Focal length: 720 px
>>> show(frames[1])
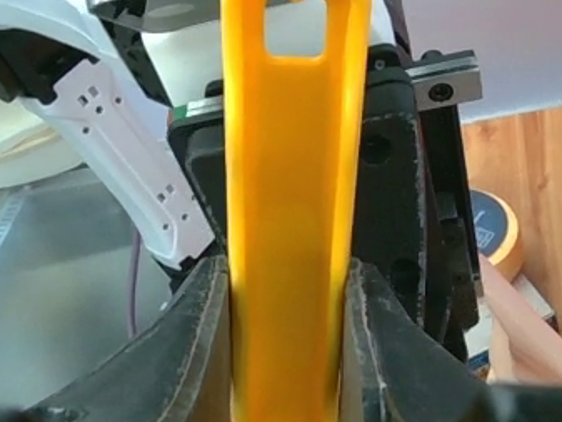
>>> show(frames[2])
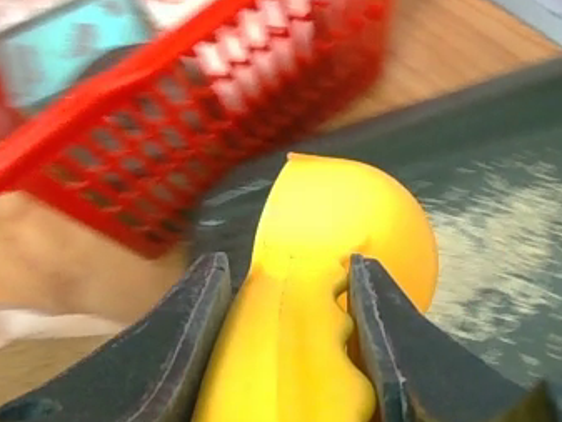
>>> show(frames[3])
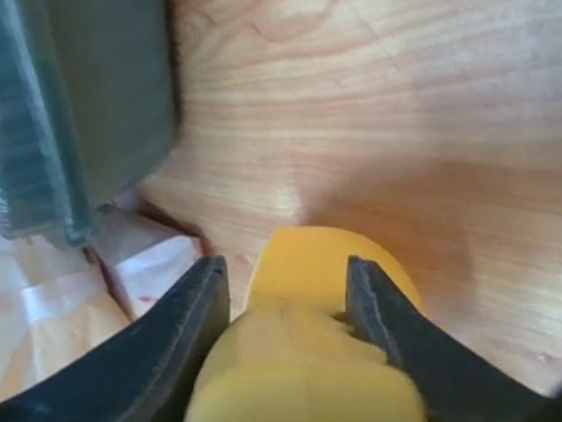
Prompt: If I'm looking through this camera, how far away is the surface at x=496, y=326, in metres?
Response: 0.200

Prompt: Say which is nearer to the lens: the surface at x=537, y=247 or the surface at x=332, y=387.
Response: surface at x=332, y=387

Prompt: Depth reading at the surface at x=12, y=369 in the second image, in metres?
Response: 0.320

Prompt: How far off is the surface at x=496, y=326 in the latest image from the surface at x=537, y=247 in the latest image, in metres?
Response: 0.034

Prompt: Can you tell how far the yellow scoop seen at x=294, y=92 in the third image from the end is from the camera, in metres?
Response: 0.111

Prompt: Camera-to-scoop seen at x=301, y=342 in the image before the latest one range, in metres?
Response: 0.109

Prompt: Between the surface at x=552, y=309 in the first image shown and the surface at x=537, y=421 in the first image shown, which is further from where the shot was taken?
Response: surface at x=552, y=309 in the first image shown

